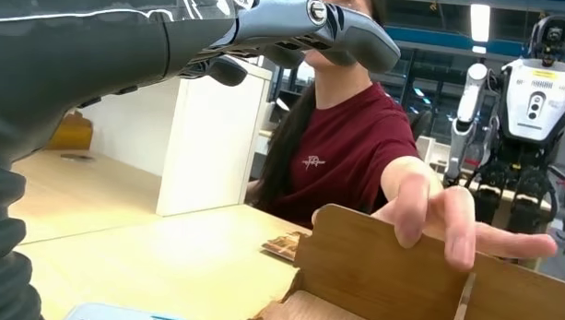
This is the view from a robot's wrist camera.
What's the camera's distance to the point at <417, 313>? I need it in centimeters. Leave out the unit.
21.0
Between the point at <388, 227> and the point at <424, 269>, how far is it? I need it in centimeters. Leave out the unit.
2.8
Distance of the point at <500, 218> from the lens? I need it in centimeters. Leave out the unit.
173.9
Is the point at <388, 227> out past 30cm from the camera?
No
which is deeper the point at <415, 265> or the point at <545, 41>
point at <545, 41>
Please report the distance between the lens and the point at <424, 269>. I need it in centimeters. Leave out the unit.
20.7
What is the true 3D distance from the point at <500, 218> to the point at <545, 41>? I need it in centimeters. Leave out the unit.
78.6
